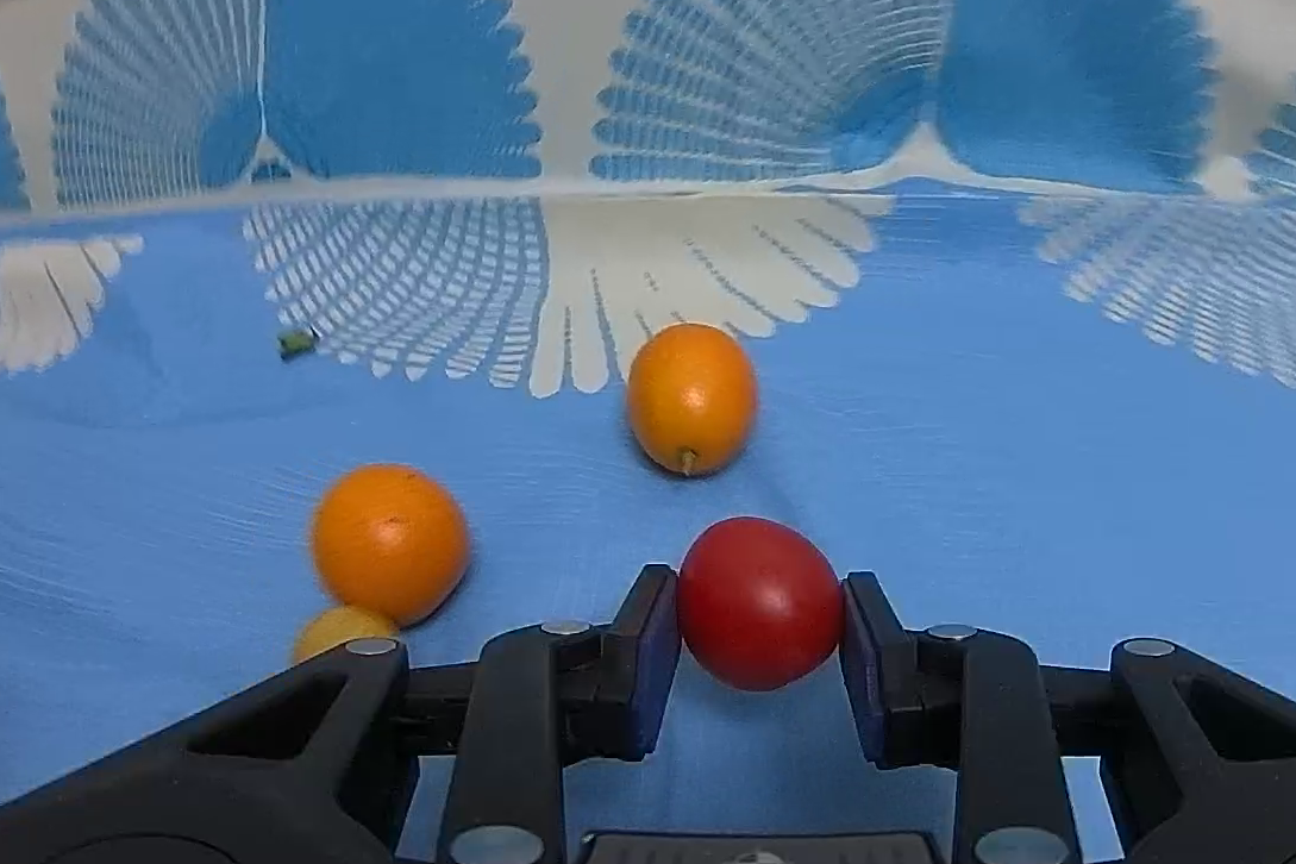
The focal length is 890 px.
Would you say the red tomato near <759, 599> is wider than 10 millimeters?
yes

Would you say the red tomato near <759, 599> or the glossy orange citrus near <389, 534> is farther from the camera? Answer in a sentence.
Measured from the camera, the farther of the red tomato near <759, 599> and the glossy orange citrus near <389, 534> is the glossy orange citrus.

